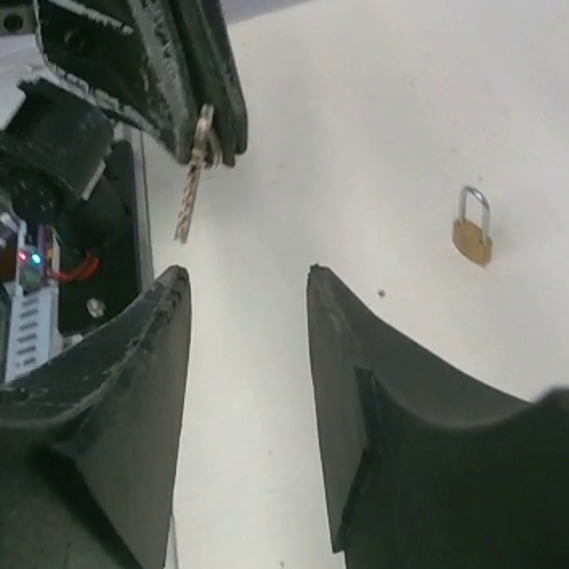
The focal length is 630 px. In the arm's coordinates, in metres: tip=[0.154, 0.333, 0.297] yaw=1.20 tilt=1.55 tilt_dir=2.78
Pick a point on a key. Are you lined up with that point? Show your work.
Key: pixel (205, 141)
Where the gripper would land if lowered vertically: (363, 523)
Offset right in the image: about -0.005 m
Offset up in the image: about 0.024 m
Image right, in the arm's axes = (cos(yaw), sin(yaw)) = (cos(1.20), sin(1.20)) = (0.362, 0.932)
Image up, in the arm's axes = (-sin(yaw), cos(yaw)) = (-0.932, 0.362)
Move = offset right * image right + offset up * image up = -0.005 * (0.362, 0.932) + 0.024 * (-0.932, 0.362) = (-0.024, 0.004) m
Target = tip + move = (0.154, 0.333) + (-0.024, 0.004) = (0.130, 0.337) m
Distance to move = sqrt((-0.024)^2 + 0.004^2) = 0.024 m
Lined up (within 0.02 m)? 0.024 >= 0.02, so no
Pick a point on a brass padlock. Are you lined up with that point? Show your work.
Brass padlock: pixel (472, 241)
Where the gripper would land if lowered vertically: (363, 523)
Offset right in the image: about 0.095 m
Offset up in the image: about 0.171 m
Image right, in the arm's axes = (cos(yaw), sin(yaw)) = (cos(1.20), sin(1.20)) = (0.362, 0.932)
Image up, in the arm's axes = (-sin(yaw), cos(yaw)) = (-0.932, 0.362)
Move = offset right * image right + offset up * image up = 0.095 * (0.362, 0.932) + 0.171 * (-0.932, 0.362) = (-0.125, 0.150) m
Target = tip + move = (0.154, 0.333) + (-0.125, 0.150) = (0.029, 0.483) m
Distance to move = sqrt((-0.125)^2 + 0.150^2) = 0.195 m
Lined up (within 0.02 m)? 0.195 >= 0.02, so no
